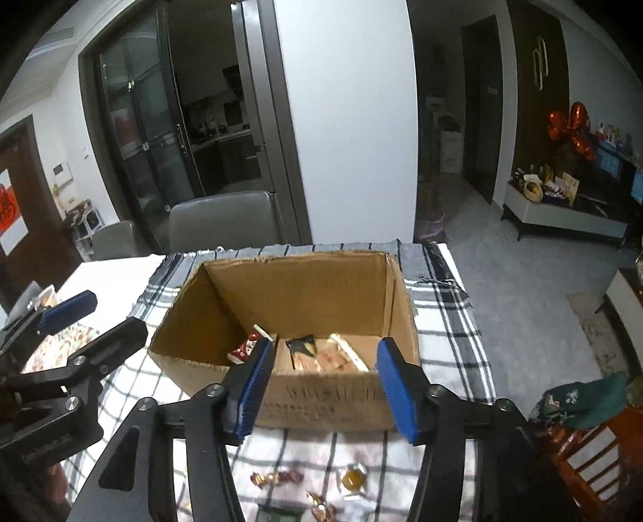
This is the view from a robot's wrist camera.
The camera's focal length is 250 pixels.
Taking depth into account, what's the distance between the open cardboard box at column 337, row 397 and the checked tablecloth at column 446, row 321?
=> 26 centimeters.
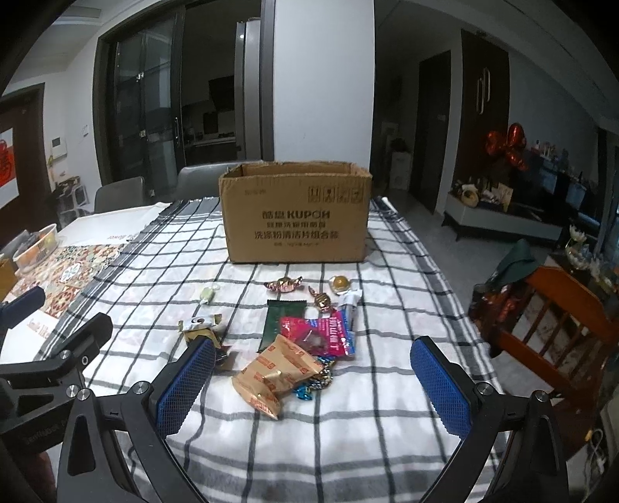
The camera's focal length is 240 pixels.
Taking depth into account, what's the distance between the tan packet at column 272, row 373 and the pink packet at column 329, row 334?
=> 8 centimeters.
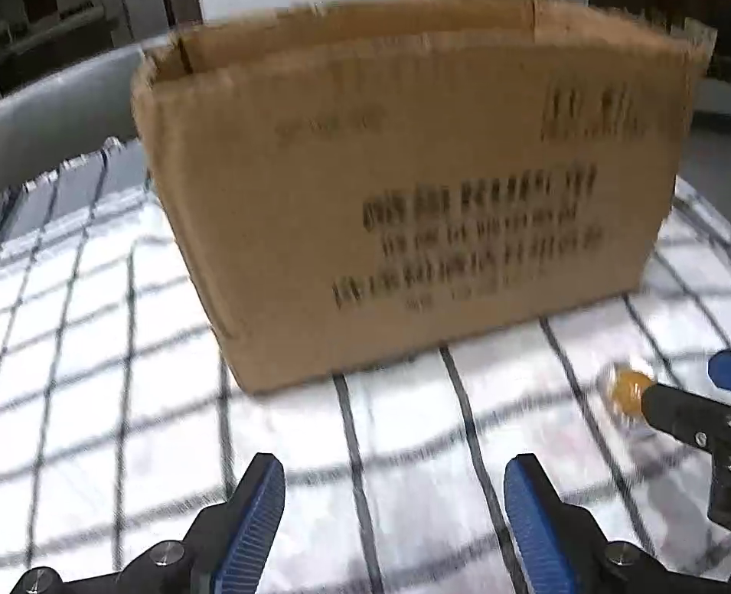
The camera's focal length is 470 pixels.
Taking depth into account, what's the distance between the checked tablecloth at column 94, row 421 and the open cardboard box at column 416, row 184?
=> 21 centimeters.
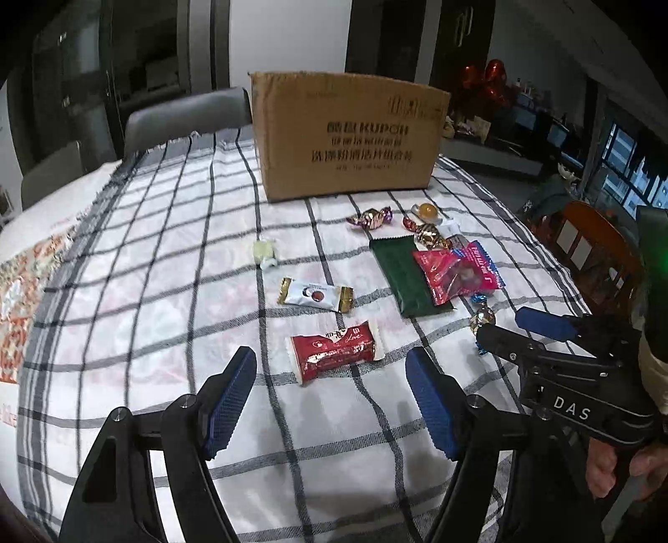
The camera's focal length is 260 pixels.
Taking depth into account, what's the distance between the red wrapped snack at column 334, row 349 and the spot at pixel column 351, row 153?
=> 22 centimeters.
